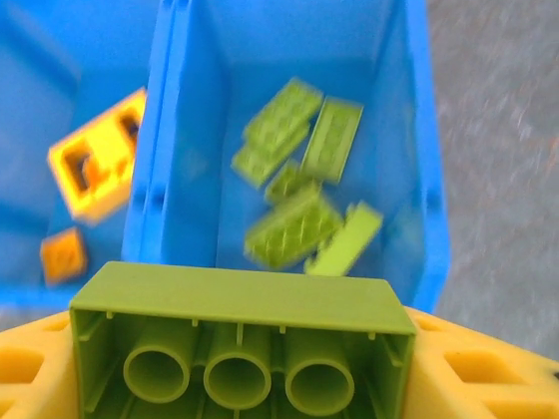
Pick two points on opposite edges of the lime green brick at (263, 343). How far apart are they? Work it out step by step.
Physical size: about 6.3 cm
Edges: (73, 343), (414, 343)
Size in pixels = 414 - 73 = 341 px
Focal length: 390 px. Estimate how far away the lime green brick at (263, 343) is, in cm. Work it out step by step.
Distance from the camera = focal length * physical size / size in pixels = 390 * 6.3 / 341 = 7.2 cm
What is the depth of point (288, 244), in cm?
27.3
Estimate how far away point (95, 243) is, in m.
0.33
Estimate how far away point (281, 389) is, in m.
0.08
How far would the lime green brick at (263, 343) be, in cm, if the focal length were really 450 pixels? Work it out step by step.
Distance from the camera = focal length * physical size / size in pixels = 450 * 6.3 / 341 = 8.3 cm
